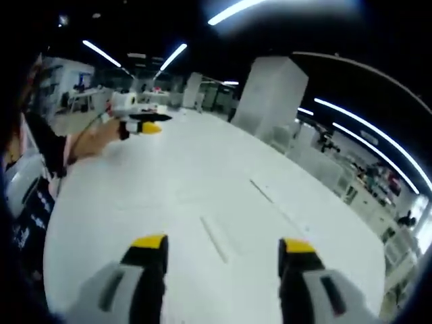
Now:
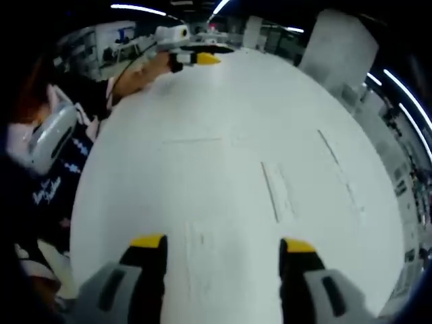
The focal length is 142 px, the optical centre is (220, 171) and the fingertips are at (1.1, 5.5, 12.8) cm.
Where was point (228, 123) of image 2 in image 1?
[170, 187]
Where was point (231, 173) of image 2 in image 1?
[177, 229]
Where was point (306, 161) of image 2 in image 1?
[241, 209]
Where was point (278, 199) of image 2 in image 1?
[221, 244]
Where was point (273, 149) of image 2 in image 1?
[209, 204]
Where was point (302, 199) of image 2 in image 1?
[242, 240]
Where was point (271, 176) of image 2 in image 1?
[211, 227]
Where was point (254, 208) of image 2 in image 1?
[201, 254]
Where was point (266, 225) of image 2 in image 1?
[215, 266]
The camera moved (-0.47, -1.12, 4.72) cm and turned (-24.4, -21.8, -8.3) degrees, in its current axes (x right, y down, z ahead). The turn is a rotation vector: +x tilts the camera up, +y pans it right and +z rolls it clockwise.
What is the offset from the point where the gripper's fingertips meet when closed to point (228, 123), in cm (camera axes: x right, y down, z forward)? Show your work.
Match in image 1: (170, 187)
Lens distortion: small
Without the rotation = (170, 187) rotated by (24.4, 21.8, 8.3) degrees = (228, 122)
Parallax in y = 122 - 123 = -1 px, too small to triangulate
Depth ≈ 26.9 cm
Right of the camera ≈ 1.5 cm
Down from the camera ≈ -9.5 cm
From the fingertips = (right, down, depth) - fingertips = (1.5, -9.5, 26.9) - (1.1, 5.5, 12.8) = (0.4, -15.0, 14.1) cm
Between the fingers? no
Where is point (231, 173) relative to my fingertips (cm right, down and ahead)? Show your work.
Match in image 1: (177, 229)
Lens distortion: too large to triangulate
Depth ≈ 20.7 cm
Right of the camera = (x - centre x) × depth / focal length = (231 - 220) × 20.7 / 142 = 1.6 cm
Down from the camera = (y - centre y) × depth / focal length = (173 - 171) × 20.7 / 142 = 0.3 cm
From the fingertips = (right, down, depth) - fingertips = (1.6, 0.3, 20.7) - (1.1, 5.5, 12.8) = (0.5, -5.2, 7.9) cm
Between the fingers? no
